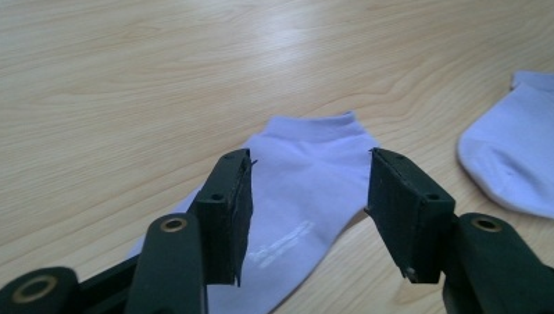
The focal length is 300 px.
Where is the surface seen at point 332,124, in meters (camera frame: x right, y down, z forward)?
(0.038, -0.023, 0.208)

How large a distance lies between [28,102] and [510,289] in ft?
0.928

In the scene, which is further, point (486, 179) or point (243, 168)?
point (486, 179)

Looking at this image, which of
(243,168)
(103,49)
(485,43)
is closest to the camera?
(243,168)

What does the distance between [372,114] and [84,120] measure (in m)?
0.211

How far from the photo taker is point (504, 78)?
0.268 meters

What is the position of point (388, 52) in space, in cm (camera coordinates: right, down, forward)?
(10.4, -9.8, 27.8)

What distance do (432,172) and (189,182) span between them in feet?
0.533

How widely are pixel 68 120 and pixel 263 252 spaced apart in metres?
0.167

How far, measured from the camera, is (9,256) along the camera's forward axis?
0.523 feet

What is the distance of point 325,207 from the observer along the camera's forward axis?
0.579 ft

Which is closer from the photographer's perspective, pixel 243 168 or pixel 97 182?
pixel 243 168

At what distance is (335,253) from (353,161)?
61 millimetres

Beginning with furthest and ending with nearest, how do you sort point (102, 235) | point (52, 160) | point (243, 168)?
point (52, 160)
point (102, 235)
point (243, 168)

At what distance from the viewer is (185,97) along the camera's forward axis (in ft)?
0.754

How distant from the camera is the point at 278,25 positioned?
29.1 cm

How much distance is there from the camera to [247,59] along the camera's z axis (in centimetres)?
26.0

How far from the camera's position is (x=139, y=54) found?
0.835ft

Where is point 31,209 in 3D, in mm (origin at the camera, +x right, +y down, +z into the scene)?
(-142, 30, 174)

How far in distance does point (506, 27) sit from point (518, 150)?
180 millimetres

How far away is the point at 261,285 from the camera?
0.150 metres

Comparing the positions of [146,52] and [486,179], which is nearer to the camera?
[486,179]

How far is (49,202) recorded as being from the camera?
17.7 cm
